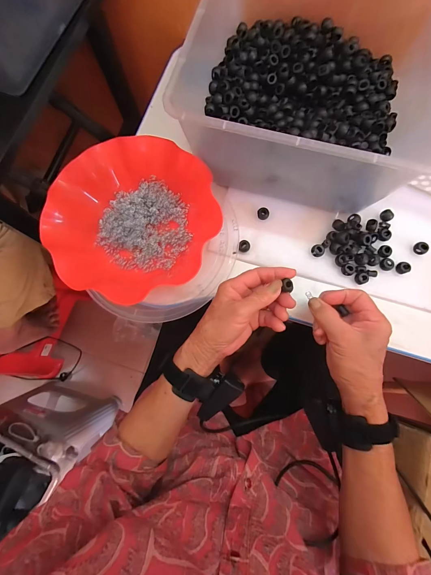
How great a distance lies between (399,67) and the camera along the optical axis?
1.302 feet

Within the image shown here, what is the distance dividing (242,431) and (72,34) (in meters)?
0.665

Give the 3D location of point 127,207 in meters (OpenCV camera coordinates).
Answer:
(-0.127, -0.116, 0.382)

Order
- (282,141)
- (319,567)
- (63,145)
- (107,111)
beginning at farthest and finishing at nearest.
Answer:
1. (107,111)
2. (63,145)
3. (319,567)
4. (282,141)

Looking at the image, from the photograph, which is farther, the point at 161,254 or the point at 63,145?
the point at 63,145

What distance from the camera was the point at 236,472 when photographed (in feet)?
1.123

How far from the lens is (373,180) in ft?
1.218

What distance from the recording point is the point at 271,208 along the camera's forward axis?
399mm

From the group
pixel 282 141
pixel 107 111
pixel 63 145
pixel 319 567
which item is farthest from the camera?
pixel 107 111

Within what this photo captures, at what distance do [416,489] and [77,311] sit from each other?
39.95 inches

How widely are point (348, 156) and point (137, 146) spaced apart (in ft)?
0.887

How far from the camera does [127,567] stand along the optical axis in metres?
0.209

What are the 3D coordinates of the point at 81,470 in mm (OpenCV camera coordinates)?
(-151, 207, 298)

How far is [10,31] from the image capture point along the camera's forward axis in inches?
11.92

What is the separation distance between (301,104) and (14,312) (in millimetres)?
793

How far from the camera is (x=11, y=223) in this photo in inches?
14.42

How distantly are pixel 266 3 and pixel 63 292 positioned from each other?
919 millimetres

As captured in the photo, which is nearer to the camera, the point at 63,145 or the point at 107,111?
the point at 63,145

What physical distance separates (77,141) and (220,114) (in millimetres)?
336

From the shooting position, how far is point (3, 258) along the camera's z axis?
57.1 centimetres

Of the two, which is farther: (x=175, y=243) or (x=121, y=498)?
(x=175, y=243)

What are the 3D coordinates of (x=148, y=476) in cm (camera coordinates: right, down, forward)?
(-8.2, 23.2, 32.4)

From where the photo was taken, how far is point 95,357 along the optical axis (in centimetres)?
105.8
